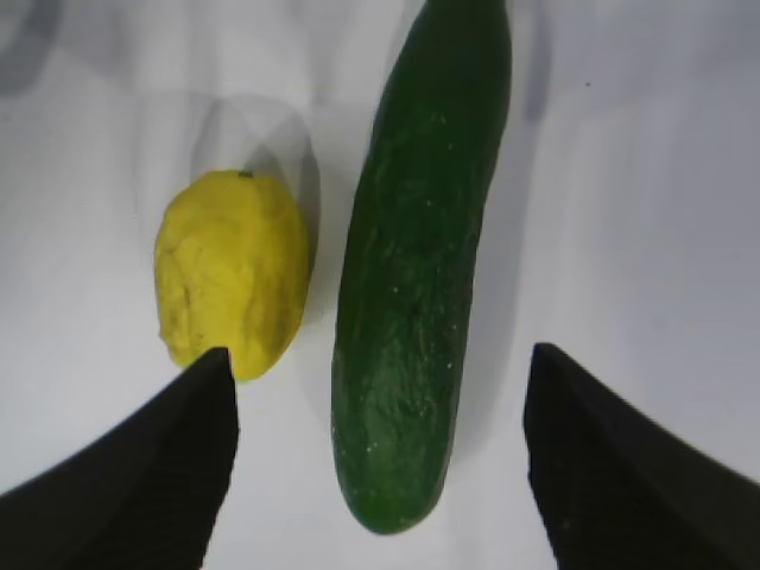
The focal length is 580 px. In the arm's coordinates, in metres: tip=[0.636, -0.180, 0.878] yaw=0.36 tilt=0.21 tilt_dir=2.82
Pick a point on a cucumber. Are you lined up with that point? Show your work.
Cucumber: at (416, 298)
Going straight down, the gripper lands at: (399, 309)
Error right in the image ~ 0.005 m
Error up in the image ~ 0.004 m
Image right, in the arm's axes = (cos(yaw), sin(yaw)) = (cos(0.36), sin(0.36)) = (0.936, 0.352)
Image up, in the arm's axes = (-sin(yaw), cos(yaw)) = (-0.352, 0.936)
Move = error right * image right + error up * image up = 0.005 * (0.936, 0.352) + 0.004 * (-0.352, 0.936) = (0.003, 0.006) m
New position = tip + move = (0.636, -0.180) + (0.003, 0.006) = (0.639, -0.174) m
Distance to move = sqrt(0.003**2 + 0.006**2) = 0.007 m
Lined up (within 0.02 m)? 0.007 < 0.02, so yes
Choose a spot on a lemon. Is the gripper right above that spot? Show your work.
Lemon: at (232, 273)
Going straight down, the gripper lands at: (399, 309)
Error right in the image ~ -0.047 m
Error up in the image ~ 0.009 m
Image right, in the arm's axes = (cos(yaw), sin(yaw)) = (cos(0.36), sin(0.36)) = (0.936, 0.352)
Image up, in the arm's axes = (-sin(yaw), cos(yaw)) = (-0.352, 0.936)
Move = error right * image right + error up * image up = -0.047 * (0.936, 0.352) + 0.009 * (-0.352, 0.936) = (-0.047, -0.008) m
New position = tip + move = (0.636, -0.180) + (-0.047, -0.008) = (0.589, -0.188) m
Distance to move = sqrt((-0.047)**2 + (-0.008)**2) = 0.048 m
Lined up (within 0.02 m)? 0.048 >= 0.02, so no
